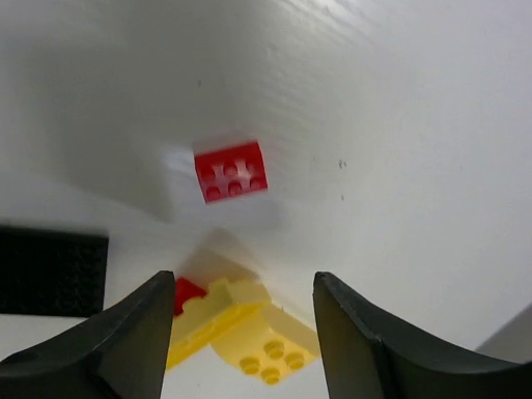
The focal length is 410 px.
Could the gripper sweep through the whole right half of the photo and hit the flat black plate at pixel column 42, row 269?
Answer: No.
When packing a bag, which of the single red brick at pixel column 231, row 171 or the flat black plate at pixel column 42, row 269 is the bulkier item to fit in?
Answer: The flat black plate.
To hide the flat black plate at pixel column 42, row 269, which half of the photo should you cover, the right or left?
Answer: Left.
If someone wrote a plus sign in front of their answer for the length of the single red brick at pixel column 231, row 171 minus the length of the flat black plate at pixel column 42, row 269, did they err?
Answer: Yes.
